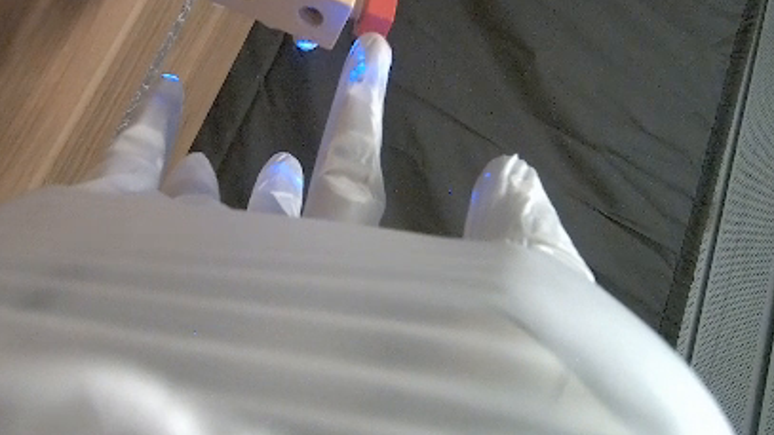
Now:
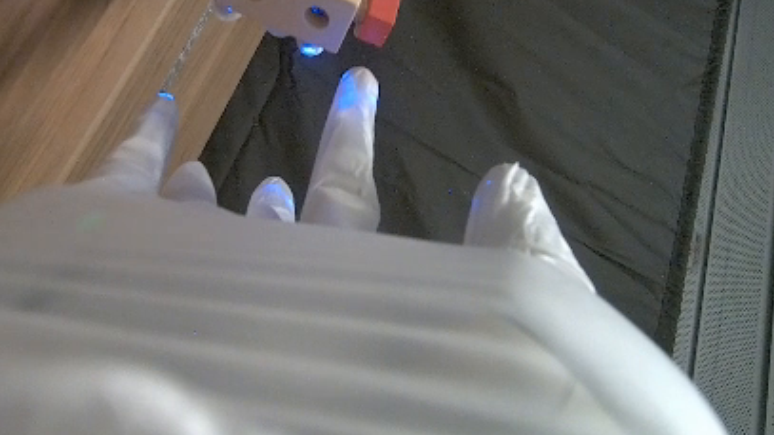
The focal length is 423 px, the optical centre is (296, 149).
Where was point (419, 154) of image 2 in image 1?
[430, 119]
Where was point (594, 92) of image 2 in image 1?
[617, 52]
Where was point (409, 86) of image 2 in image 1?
[423, 47]
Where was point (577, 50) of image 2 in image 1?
[601, 7]
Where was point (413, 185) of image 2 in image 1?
[423, 150]
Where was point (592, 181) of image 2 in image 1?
[610, 146]
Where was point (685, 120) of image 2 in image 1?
[713, 82]
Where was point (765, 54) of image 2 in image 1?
out of view
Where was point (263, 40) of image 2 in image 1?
out of view
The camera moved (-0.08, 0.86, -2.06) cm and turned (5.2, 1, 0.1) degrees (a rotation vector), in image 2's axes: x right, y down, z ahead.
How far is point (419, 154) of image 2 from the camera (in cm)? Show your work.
Same point in image 1: (430, 119)
Lens distortion: small
With the camera's turn undone = (430, 119) rotated by (-5.2, -1, -0.1) degrees = (422, 157)
Disparity in x = 422 - 419 = 3 px, too small to triangulate
Depth by eye: about 71.4 cm
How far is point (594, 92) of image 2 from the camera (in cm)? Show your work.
Same point in image 1: (617, 52)
Lens distortion: small
With the camera's turn undone = (617, 52) rotated by (-5.2, -1, -0.1) degrees = (600, 92)
Disparity in x = 600 - 594 = 6 px, too small to triangulate
Depth by eye: about 79.2 cm
